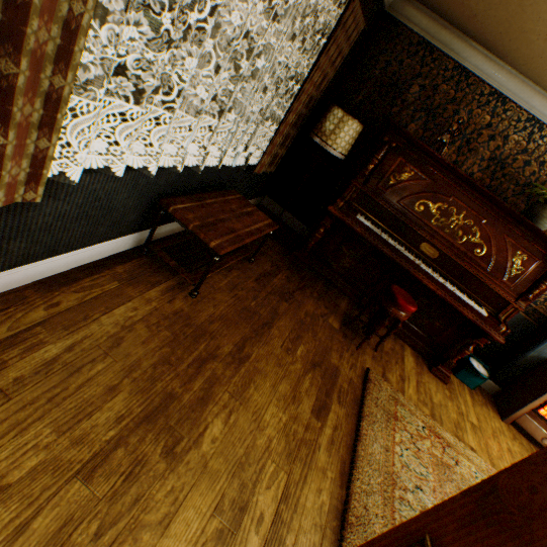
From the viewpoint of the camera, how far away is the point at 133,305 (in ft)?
7.68

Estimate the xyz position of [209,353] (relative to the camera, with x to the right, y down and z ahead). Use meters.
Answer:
(-0.46, 0.58, 2.40)

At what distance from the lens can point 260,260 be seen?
3873 mm

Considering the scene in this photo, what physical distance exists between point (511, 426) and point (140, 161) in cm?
535

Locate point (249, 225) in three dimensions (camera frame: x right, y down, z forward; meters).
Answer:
(-0.22, -0.45, 3.04)

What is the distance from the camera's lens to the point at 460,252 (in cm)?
374

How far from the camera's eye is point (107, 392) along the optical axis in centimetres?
180

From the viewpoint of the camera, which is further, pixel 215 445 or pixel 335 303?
pixel 335 303

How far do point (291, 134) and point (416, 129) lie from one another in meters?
1.74

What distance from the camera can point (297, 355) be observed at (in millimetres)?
2934

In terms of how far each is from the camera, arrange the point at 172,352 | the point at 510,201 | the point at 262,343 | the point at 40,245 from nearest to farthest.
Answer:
the point at 40,245 → the point at 172,352 → the point at 262,343 → the point at 510,201

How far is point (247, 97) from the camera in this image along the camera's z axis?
300 cm

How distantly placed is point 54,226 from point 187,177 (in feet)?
3.83

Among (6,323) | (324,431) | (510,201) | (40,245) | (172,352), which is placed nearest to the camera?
(6,323)

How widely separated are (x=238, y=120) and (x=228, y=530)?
3118 mm

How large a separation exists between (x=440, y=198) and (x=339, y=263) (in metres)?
1.45

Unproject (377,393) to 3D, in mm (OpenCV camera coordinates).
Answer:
(1002, 1148, 3100)

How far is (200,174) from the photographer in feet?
9.60

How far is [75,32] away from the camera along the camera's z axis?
3.80ft

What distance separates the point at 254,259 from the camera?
3.67 metres

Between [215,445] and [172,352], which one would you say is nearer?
[215,445]

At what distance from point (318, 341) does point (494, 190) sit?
313 cm

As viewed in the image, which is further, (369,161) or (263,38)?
(369,161)
